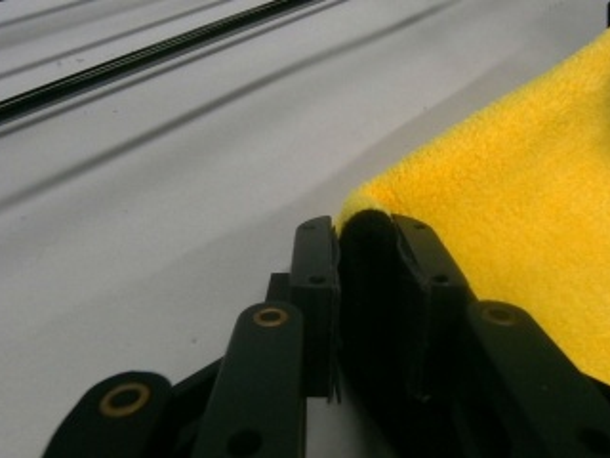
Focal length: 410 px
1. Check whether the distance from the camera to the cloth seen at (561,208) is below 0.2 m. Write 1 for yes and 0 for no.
1
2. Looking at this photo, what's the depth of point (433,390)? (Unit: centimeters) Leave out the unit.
7
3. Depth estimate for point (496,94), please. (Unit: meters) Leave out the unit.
0.16
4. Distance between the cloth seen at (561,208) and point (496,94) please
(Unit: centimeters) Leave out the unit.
7
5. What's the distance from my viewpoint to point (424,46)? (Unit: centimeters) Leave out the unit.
16
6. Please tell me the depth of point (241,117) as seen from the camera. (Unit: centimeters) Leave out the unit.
13
